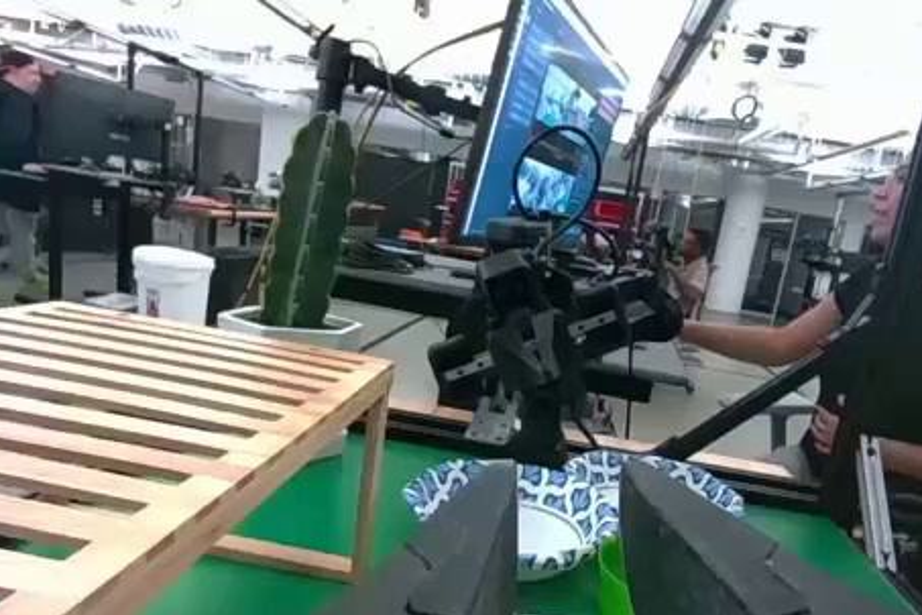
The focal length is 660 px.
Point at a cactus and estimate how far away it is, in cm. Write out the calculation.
Location: (312, 200)
Edge pixels: (277, 214), (345, 227)
Apparent span = √((345 - 277)² + (227 - 214)²) = 69 px
Physical span ≈ 6.8 cm
Distance = focal length · physical span / apparent span = 660 · 6.8 / 69 = 65.0 cm
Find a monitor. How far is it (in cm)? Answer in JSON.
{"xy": [556, 72], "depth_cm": 115.8}
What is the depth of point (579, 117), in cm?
133.9
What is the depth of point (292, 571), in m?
0.494
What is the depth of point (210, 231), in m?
4.607
